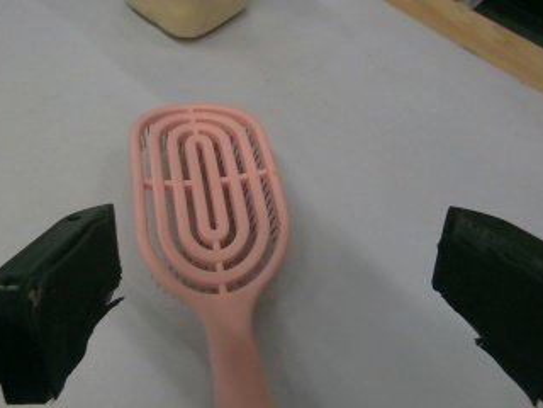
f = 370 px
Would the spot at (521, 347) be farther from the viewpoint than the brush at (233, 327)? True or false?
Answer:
False
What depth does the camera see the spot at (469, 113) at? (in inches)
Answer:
11.2in.
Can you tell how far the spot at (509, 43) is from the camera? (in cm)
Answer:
Somewhere near 37.1cm.
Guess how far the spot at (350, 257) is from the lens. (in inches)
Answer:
Maybe 8.4in.
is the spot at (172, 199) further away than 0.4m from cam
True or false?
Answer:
False
